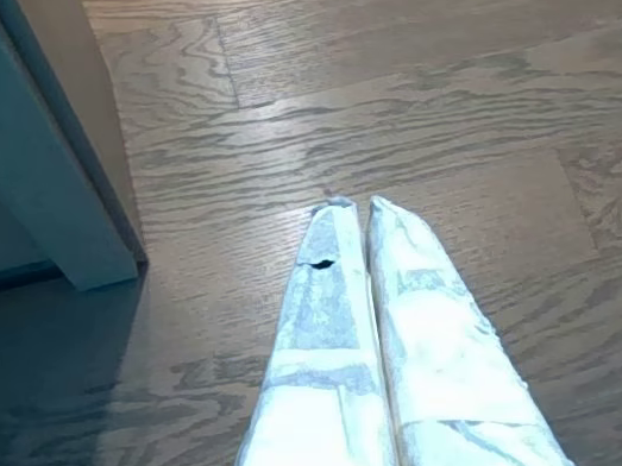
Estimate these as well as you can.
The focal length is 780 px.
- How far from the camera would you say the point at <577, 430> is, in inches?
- 27.8 in
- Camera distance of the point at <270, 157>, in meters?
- 0.825 m
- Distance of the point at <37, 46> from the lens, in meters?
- 0.444 m
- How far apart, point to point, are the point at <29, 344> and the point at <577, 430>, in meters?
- 0.523 m
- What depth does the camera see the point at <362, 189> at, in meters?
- 0.791 m
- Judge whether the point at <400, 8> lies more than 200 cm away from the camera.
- No
